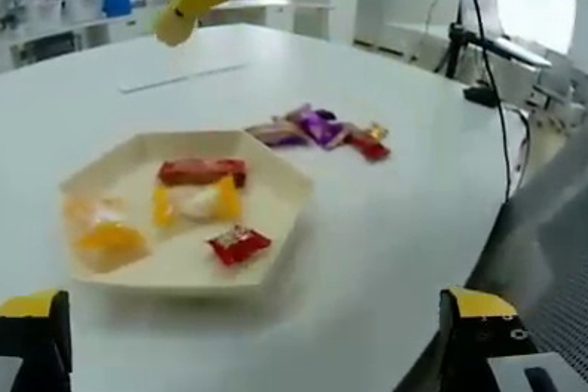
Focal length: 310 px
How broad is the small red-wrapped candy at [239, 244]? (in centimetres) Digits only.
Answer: 3.6
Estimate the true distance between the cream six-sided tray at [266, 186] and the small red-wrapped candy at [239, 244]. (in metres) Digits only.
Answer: 0.088
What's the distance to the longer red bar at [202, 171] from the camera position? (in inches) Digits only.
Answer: 11.6
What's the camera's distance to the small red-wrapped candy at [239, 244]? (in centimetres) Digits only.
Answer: 21.6
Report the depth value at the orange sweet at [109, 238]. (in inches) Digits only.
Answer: 8.0
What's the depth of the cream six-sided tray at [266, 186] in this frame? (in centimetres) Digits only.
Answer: 29.4
